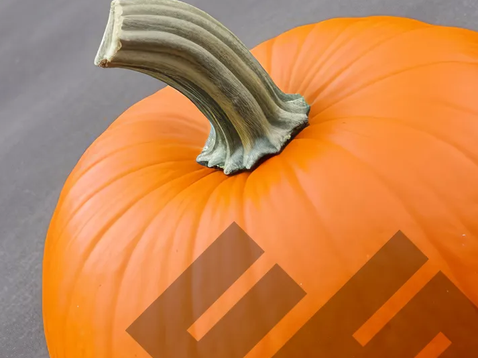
Looking at this photo, what's the depth of the pumpkin stem at 205,77?
=> 61.5 centimeters.
How far off is the orange pumpkin at 342,287 from whoever took this picture?
=> 59.3 centimeters.
